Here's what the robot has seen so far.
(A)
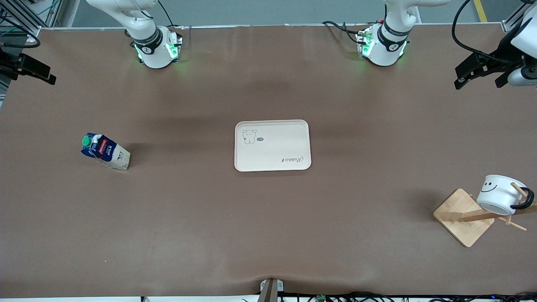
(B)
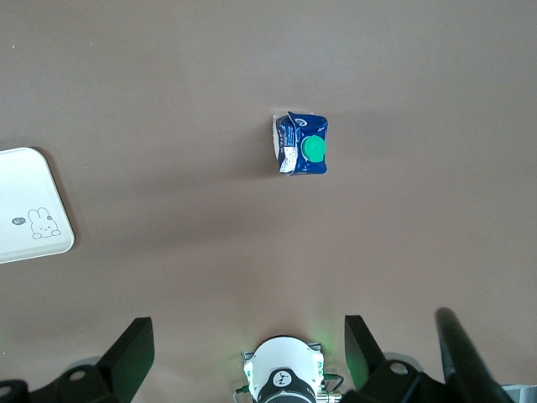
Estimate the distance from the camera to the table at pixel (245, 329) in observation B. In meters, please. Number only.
0.745
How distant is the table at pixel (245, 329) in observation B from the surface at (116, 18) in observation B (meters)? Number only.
0.671
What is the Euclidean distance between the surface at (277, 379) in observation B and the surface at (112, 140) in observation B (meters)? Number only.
0.570
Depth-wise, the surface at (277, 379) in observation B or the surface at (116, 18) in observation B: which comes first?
surface at (116, 18) in observation B
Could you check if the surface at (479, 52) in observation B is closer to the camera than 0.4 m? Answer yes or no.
No.
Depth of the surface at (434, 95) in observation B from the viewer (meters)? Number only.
0.600
